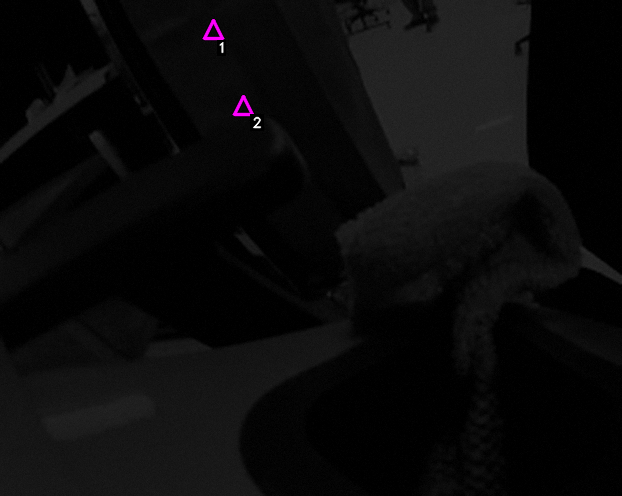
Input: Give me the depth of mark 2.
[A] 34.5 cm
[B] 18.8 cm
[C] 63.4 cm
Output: C
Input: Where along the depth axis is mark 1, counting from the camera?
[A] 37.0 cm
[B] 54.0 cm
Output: B
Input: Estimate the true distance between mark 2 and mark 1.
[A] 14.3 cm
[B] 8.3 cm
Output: A
